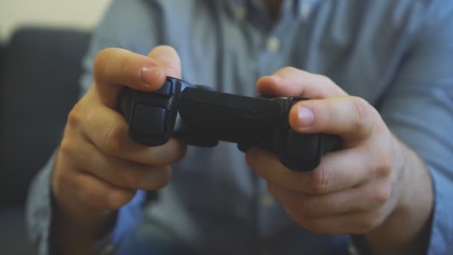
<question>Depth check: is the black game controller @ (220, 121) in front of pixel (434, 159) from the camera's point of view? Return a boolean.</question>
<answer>true</answer>
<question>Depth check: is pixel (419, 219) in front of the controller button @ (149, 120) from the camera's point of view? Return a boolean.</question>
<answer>false</answer>
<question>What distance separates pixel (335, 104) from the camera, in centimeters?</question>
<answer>about 37.3cm</answer>
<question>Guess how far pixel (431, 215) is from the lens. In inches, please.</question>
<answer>about 19.9in</answer>
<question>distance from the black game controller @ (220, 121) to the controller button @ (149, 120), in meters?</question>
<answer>about 0.050m</answer>
